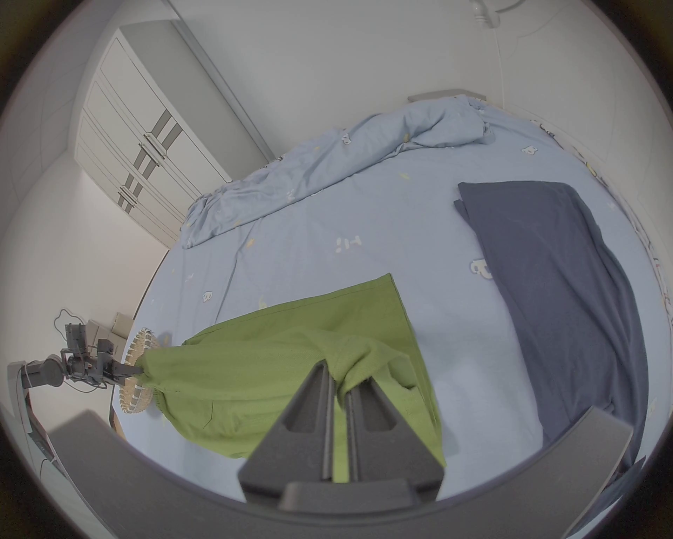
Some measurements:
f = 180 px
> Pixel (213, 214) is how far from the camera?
About 0.691 m.
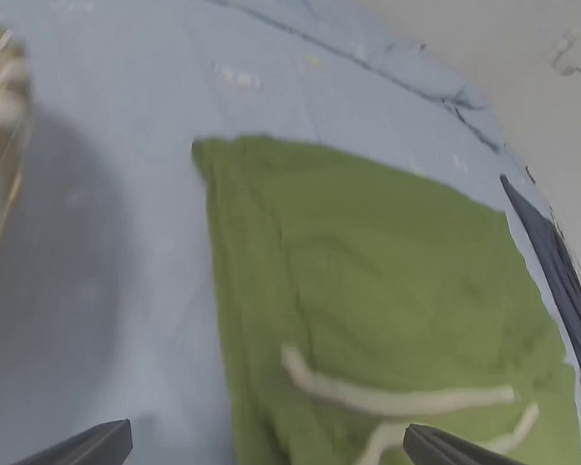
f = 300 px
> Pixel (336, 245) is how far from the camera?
About 0.173 m.
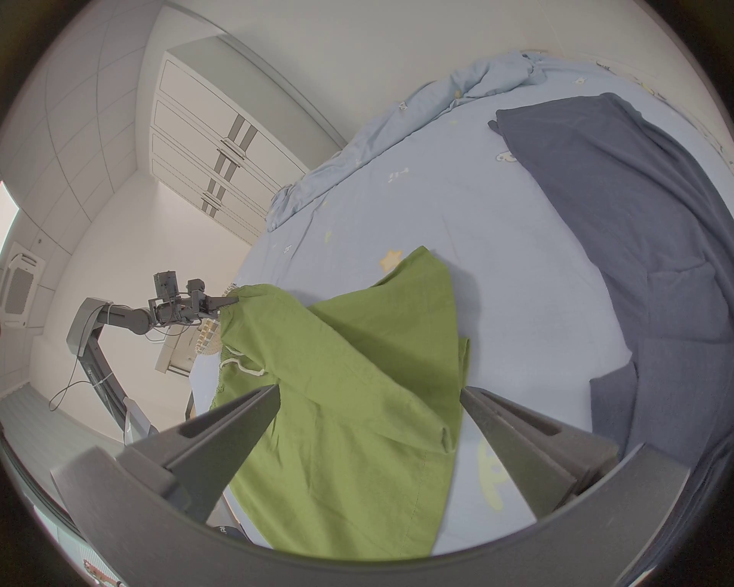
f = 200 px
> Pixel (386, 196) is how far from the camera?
About 0.351 m.
